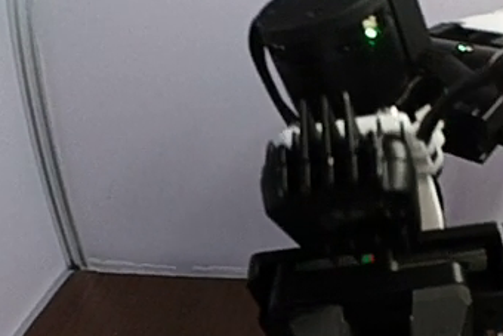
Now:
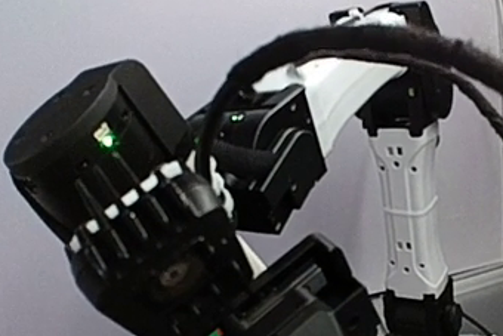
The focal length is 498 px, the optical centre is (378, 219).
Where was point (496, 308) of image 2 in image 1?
out of view
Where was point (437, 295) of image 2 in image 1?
out of view
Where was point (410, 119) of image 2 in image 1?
out of view
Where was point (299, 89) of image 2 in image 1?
out of view
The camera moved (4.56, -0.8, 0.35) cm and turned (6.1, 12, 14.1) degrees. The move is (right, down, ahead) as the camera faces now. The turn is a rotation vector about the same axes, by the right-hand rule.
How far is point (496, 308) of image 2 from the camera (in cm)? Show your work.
Same point in image 1: out of view, so can't triangulate
Estimated depth ≈ 75.9 cm
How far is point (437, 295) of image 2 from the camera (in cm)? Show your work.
Same point in image 1: out of view, so can't triangulate
Estimated depth ≈ 53.9 cm
